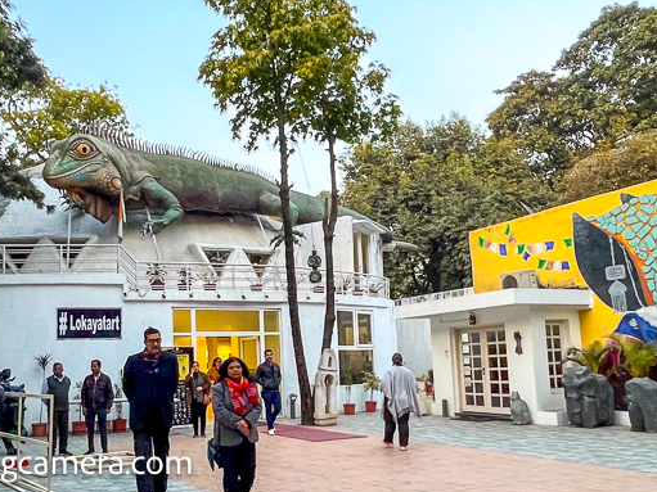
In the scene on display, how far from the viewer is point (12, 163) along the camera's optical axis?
19.2 meters

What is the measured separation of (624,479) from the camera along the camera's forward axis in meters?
7.93

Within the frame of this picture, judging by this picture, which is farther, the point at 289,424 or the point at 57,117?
the point at 57,117

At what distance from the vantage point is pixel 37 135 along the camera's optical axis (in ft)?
94.8

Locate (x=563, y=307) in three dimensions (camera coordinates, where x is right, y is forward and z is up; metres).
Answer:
(4.51, 14.91, -1.19)

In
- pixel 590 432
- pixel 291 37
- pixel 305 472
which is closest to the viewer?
pixel 305 472

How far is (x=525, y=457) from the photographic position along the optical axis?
9802 millimetres

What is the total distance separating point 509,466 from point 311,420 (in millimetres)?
6981

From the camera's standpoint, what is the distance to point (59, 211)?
2089 centimetres

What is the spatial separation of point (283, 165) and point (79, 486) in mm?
9141

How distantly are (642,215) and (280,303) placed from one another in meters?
8.33

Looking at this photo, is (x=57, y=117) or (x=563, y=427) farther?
(x=57, y=117)

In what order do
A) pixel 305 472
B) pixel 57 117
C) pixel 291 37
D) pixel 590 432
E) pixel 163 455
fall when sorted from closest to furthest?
pixel 163 455 < pixel 305 472 < pixel 590 432 < pixel 291 37 < pixel 57 117

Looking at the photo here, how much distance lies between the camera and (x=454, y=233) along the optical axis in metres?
29.5

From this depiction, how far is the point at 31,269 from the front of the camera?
17883 mm

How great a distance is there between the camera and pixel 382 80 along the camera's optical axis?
16738mm

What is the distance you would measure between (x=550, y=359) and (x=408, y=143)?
20.8 m

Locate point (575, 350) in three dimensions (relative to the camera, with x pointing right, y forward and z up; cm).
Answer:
(457, 1440, -193)

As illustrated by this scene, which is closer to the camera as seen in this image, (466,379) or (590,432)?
(590,432)

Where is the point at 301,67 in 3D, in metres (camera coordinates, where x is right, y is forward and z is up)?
(-0.54, 15.17, 3.54)

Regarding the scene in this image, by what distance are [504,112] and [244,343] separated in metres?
20.7

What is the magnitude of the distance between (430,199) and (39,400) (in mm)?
19412

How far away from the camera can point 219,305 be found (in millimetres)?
17578
